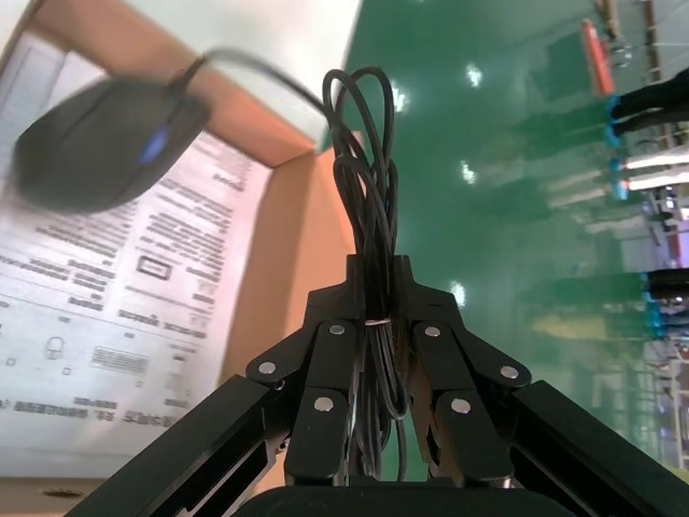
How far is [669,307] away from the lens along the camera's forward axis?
4.611 meters

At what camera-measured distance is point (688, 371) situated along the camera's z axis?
466.1cm

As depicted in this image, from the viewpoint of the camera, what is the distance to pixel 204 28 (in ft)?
1.119

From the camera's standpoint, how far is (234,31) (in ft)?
1.180
